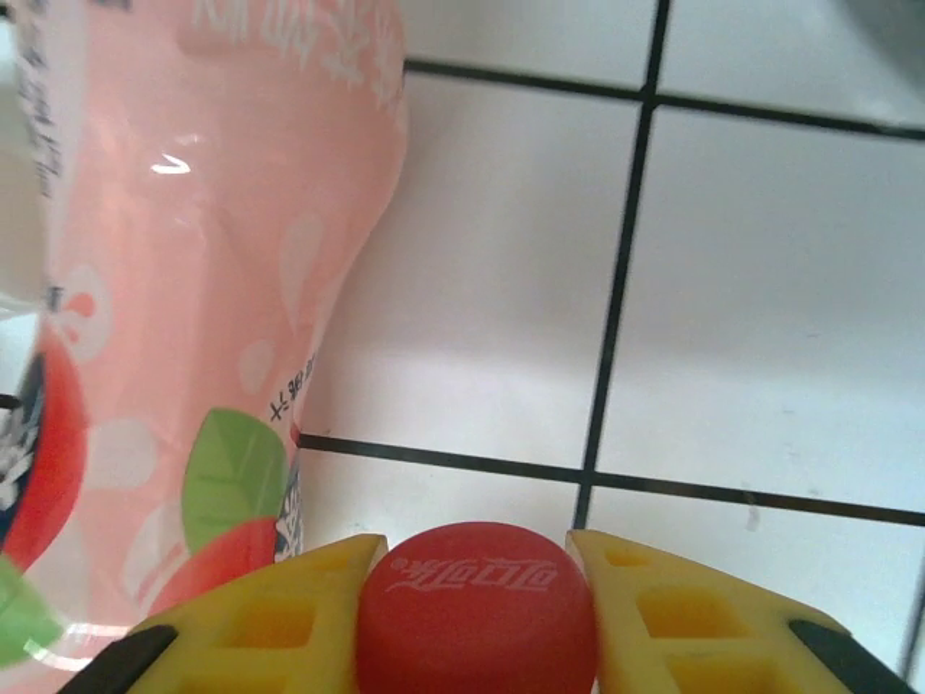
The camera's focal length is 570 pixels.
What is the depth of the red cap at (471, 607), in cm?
7.4
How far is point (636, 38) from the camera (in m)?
0.141
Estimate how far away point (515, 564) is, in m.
0.077
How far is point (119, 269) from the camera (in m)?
0.088
